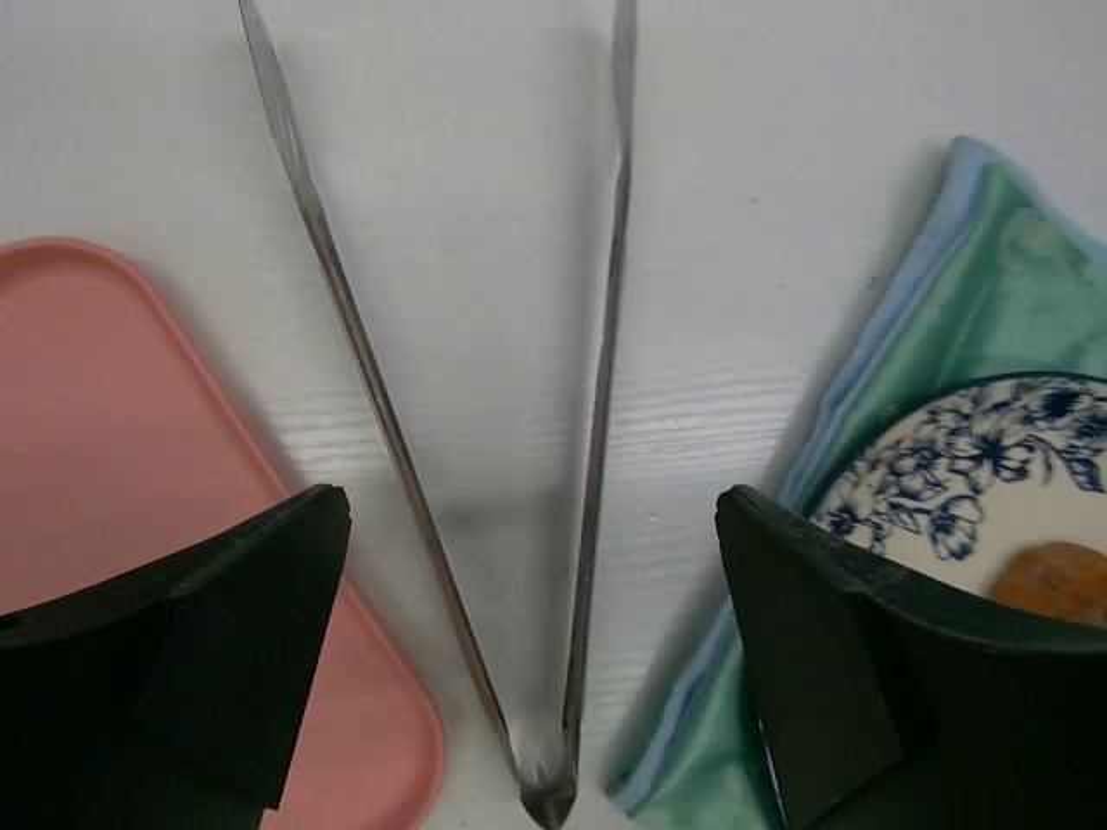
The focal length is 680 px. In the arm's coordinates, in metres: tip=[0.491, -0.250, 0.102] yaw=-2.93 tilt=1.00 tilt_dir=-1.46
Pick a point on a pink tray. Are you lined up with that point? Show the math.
Pink tray: pixel (121, 433)
Where the gripper would land if lowered vertically: (505, 497)
Gap right in the image ≈ -0.122 m
Gap up in the image ≈ 0.021 m
Image right, in the arm's axes = (cos(yaw), sin(yaw)) = (cos(-2.93), sin(-2.93)) = (-0.978, -0.210)
Image up, in the arm's axes = (-sin(yaw), cos(yaw)) = (0.210, -0.978)
Move = gap right × image right + gap up × image up = -0.122 × (-0.978, -0.210) + 0.021 × (0.210, -0.978) = (0.124, 0.005) m
New position = tip + move = (0.491, -0.250) + (0.124, 0.005) = (0.615, -0.245) m
Distance to move = √(0.124² + 0.005²) = 0.124 m
Lined up (within 0.02 m)? 0.124 ≥ 0.02, so no
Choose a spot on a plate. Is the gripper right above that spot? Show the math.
Plate: pixel (990, 474)
Where the gripper would land if lowered vertically: (505, 497)
Gap right in the image ≈ 0.175 m
Gap up in the image ≈ 0.006 m
Image right, in the arm's axes = (cos(yaw), sin(yaw)) = (cos(-2.93), sin(-2.93)) = (-0.978, -0.210)
Image up, in the arm's axes = (-sin(yaw), cos(yaw)) = (0.210, -0.978)
Move = gap right × image right + gap up × image up = 0.175 × (-0.978, -0.210) + 0.006 × (0.210, -0.978) = (-0.170, -0.043) m
New position = tip + move = (0.491, -0.250) + (-0.170, -0.043) = (0.321, -0.293) m
Distance to move = √((-0.170)² + (-0.043)²) = 0.175 m
Lined up (within 0.02 m)? 0.175 ≥ 0.02, so no
